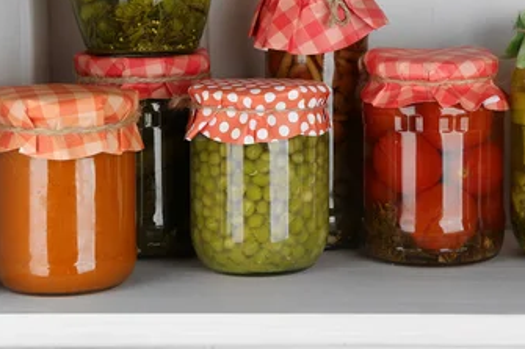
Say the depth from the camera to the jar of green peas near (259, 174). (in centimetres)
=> roughly 117.8 centimetres
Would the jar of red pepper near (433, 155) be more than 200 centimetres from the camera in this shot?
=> no
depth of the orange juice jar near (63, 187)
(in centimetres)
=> roughly 115.0 centimetres
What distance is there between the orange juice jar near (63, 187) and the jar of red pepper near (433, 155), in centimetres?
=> roughly 22.2 centimetres
